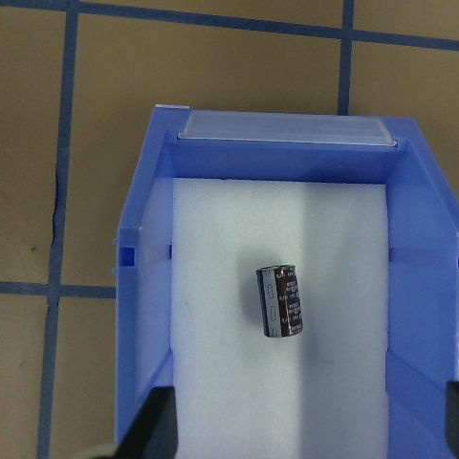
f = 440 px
> What gripper opening do I need for the capacitor?
approximately 2.9 centimetres
> I need the length of the capacitor.
approximately 5.3 centimetres
> At what distance from the camera does the blue bin appear?
approximately 31.9 centimetres
> What depth does the camera see the capacitor at?
approximately 33.1 centimetres
